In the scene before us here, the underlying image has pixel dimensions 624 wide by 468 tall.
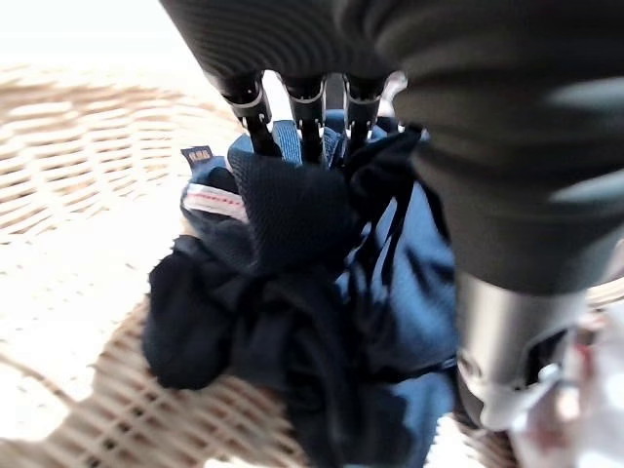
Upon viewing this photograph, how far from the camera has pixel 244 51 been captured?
0.257 feet

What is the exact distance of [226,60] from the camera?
0.083 meters

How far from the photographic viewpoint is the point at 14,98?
143 millimetres

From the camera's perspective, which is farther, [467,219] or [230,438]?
[230,438]

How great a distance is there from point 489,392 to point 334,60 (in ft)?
0.333

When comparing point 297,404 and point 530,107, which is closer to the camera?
point 530,107

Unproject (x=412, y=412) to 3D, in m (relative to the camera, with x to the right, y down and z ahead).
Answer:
(0.040, 0.068, 0.129)

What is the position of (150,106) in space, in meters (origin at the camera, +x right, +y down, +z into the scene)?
(-0.108, -0.093, 0.197)

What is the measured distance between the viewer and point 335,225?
0.469ft

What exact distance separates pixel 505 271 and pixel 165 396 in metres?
0.146

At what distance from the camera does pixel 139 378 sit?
0.139 metres

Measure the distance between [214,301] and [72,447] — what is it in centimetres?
7.3

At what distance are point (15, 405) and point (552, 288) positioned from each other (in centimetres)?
17.9

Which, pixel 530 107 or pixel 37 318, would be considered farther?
pixel 37 318

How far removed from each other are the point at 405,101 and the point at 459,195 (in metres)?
0.022

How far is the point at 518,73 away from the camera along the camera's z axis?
1.70 inches

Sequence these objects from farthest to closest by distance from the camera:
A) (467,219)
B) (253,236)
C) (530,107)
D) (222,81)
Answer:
(253,236)
(222,81)
(467,219)
(530,107)

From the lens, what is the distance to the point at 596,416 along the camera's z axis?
0.529 ft

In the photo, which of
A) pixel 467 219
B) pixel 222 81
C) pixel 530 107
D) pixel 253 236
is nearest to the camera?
pixel 530 107

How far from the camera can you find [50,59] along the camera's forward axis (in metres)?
0.152

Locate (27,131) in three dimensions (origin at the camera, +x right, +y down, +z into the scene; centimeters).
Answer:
(-14.5, -6.0, 15.2)

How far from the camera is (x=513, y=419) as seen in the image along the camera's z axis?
9.8 cm

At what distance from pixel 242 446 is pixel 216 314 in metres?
0.060
